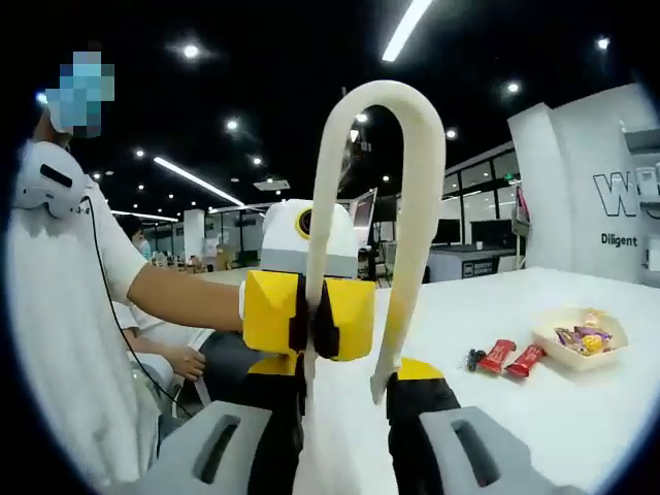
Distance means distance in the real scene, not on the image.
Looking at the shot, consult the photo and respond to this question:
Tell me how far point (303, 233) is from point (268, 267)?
3.9 cm

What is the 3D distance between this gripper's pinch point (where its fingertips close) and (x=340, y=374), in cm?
15.8

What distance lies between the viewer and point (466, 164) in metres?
3.597

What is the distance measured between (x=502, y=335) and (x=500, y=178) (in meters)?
3.843

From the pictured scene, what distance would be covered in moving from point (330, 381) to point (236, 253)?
559.2cm

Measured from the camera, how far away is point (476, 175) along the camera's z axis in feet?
11.171

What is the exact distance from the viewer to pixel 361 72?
5.990 feet

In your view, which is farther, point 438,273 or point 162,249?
point 162,249

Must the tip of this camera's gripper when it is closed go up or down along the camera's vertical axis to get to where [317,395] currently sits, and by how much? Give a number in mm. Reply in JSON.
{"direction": "down", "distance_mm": 101}

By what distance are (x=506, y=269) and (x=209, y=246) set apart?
625.1 centimetres

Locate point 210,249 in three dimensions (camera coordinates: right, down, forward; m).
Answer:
(-3.514, -0.241, 5.056)

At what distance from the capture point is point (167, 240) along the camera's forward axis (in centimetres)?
474.8

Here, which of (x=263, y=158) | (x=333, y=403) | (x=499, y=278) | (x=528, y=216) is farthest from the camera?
(x=263, y=158)

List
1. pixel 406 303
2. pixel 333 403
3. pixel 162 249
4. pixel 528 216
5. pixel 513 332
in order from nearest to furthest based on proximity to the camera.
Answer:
pixel 406 303, pixel 333 403, pixel 513 332, pixel 528 216, pixel 162 249

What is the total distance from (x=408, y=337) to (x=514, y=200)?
144.75 inches

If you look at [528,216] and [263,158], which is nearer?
[528,216]

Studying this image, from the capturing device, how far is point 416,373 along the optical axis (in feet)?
0.268

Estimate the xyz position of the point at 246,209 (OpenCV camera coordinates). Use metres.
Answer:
(-2.434, -1.228, 5.079)

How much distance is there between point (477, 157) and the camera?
3.250 metres

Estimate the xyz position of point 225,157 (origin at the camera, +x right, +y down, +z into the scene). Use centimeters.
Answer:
(-229.0, -197.0, 347.8)

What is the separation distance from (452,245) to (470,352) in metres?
2.833

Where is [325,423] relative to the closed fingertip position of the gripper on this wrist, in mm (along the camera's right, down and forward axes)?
(-28, 104, 38)

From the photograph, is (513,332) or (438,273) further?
(438,273)

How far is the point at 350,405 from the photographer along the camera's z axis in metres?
0.193

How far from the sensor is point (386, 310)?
498 millimetres

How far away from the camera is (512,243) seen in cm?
212.7

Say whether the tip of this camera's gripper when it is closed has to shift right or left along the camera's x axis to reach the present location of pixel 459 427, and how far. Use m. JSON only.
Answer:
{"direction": "right", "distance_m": 0.025}
